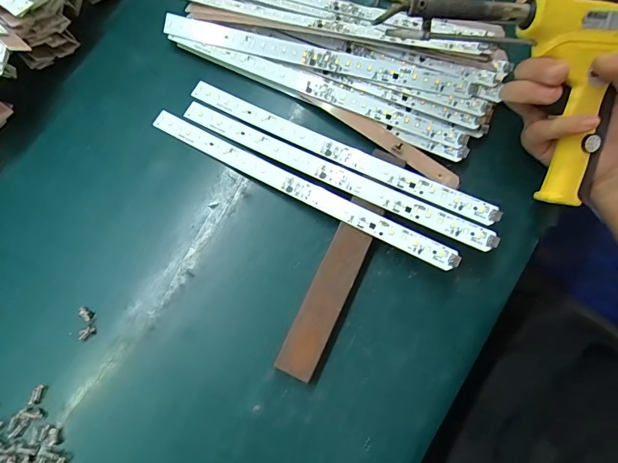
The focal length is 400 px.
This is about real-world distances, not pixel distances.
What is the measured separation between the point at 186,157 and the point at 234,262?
10.7 cm

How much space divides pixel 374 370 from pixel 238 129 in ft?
0.774

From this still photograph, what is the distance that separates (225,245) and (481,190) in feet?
0.740

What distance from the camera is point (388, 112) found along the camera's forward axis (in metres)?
0.355

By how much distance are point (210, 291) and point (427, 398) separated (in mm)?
188

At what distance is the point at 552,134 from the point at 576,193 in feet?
0.167

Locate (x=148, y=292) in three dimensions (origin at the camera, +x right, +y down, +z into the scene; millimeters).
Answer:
(-131, 50, 321)

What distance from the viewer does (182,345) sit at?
30.9 cm

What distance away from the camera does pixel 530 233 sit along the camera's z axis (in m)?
0.345

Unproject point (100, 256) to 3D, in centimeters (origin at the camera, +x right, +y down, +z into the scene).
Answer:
(-17.5, 2.1, 32.8)

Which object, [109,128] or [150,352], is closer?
[150,352]

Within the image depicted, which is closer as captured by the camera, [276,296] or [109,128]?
[276,296]

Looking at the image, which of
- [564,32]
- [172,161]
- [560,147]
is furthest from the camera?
[172,161]

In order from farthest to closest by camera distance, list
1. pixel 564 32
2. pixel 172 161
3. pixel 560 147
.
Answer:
pixel 172 161 > pixel 560 147 > pixel 564 32

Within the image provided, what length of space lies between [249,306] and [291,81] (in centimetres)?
20.9

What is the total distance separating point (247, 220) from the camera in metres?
0.339

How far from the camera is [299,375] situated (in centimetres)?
29.0

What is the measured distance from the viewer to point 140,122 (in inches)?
14.35

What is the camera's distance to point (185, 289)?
321 mm

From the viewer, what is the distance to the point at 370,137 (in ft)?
1.161

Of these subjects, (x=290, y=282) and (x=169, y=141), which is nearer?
(x=290, y=282)

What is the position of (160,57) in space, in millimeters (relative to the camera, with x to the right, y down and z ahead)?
(-143, -167, 381)

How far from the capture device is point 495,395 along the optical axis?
1.292 feet
